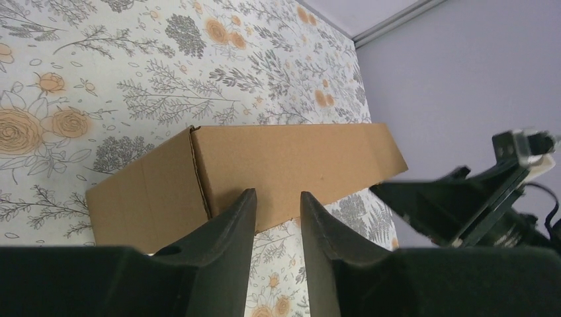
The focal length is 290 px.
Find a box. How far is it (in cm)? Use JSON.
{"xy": [172, 189], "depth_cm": 15.7}
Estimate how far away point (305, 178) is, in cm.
18.9
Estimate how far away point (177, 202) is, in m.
0.15
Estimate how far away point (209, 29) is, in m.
0.41
